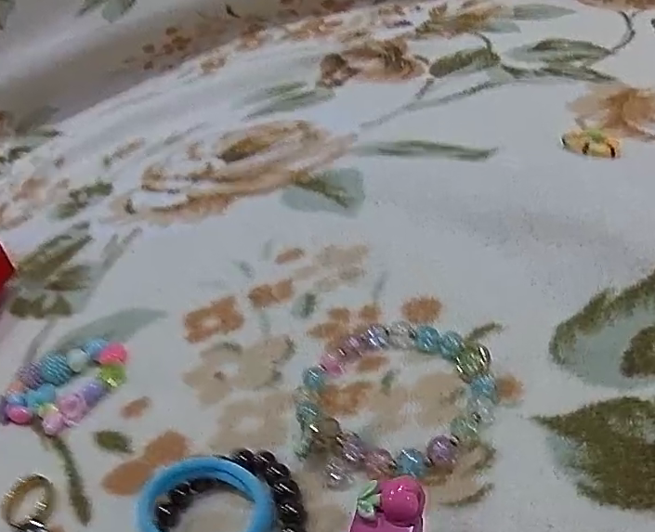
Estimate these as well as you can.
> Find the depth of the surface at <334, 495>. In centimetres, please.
14.7
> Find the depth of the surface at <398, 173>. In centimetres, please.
28.3
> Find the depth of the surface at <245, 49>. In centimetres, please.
51.7
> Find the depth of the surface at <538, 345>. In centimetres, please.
17.3
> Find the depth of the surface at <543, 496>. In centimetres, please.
12.7
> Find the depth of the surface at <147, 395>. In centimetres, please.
20.6
